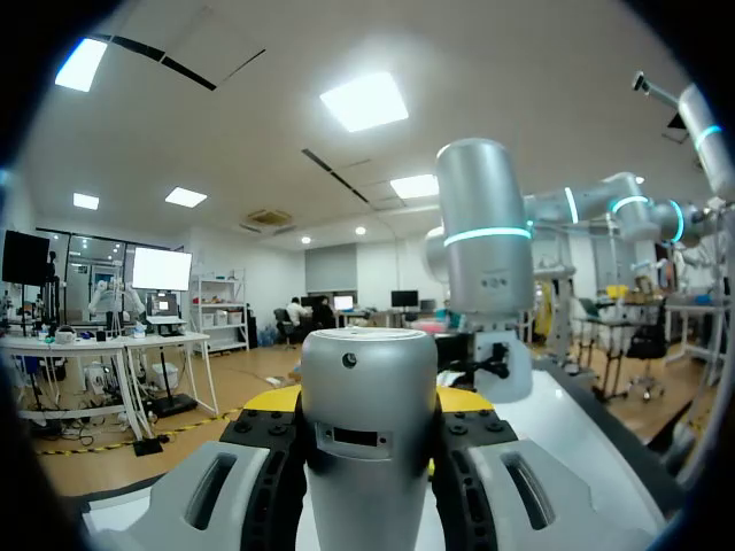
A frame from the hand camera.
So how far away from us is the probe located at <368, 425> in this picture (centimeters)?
6.8 cm.

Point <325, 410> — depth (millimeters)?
Approximately 72 mm.

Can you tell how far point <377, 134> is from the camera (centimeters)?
Point <377, 134> sits about 216.2 cm away.

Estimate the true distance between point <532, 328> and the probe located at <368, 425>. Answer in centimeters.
The distance is about 513.3 cm.

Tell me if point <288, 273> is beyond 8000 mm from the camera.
no

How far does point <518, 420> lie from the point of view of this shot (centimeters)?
Roughly 35.4 cm from the viewpoint.

